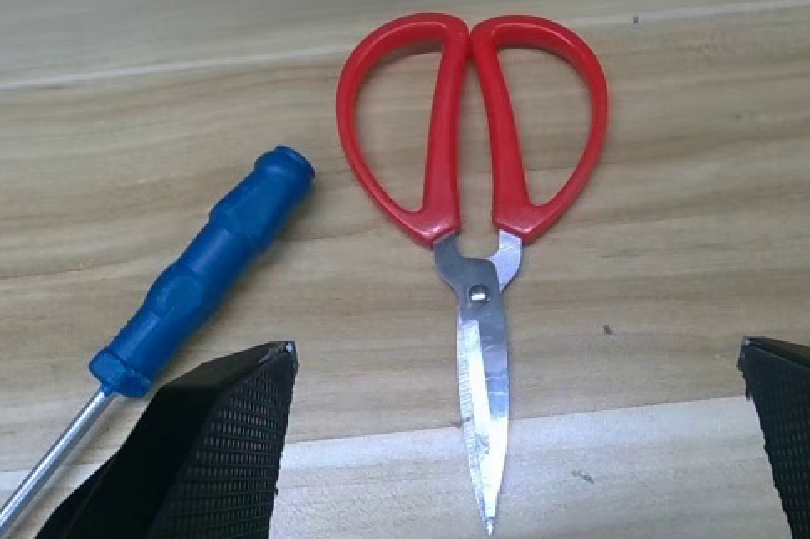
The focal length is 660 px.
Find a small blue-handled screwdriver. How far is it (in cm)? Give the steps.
Location: (243, 223)
Endpoints: (92, 360), (135, 397)
Size in the image = √((135 − 92)² + (397 − 360)²) = 57 px
Actual size ≈ 1.7 cm
Distance = focal length × actual size ÷ size in the image = 660 × 1.7 ÷ 57 = 19.7 cm
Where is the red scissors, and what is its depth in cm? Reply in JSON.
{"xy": [477, 282], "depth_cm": 20.5}
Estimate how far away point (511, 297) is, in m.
0.21
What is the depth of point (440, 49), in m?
0.24
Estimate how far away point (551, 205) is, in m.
0.21
